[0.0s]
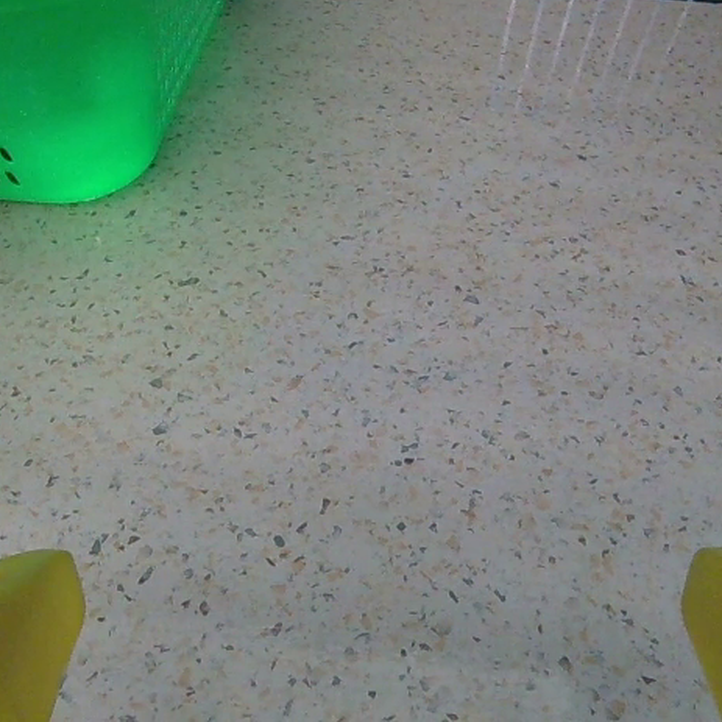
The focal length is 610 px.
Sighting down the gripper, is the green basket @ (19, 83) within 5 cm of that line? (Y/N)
N.
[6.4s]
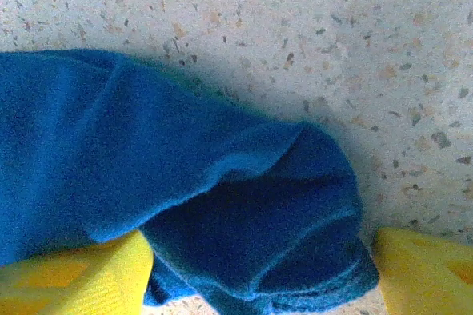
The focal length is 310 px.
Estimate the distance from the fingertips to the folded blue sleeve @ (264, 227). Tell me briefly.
The gap is 1.3 cm.
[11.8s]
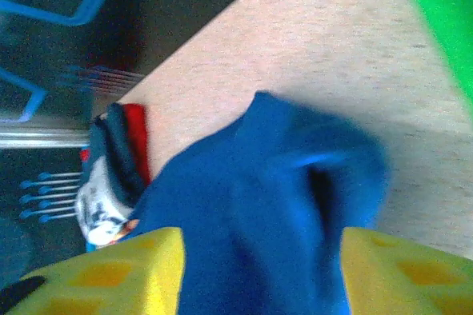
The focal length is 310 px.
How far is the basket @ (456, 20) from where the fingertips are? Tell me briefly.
Estimated at 13.3 cm.
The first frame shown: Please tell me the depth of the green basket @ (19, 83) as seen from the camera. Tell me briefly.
18.7 cm or so.
